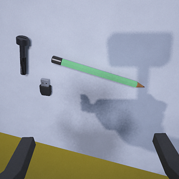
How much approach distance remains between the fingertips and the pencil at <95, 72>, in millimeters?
120mm
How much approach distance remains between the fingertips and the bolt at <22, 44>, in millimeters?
121mm
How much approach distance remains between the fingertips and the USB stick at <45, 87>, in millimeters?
131mm
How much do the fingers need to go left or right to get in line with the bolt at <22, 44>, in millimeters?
Left: 87mm
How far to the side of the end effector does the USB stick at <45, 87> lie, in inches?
Left: 2.9in
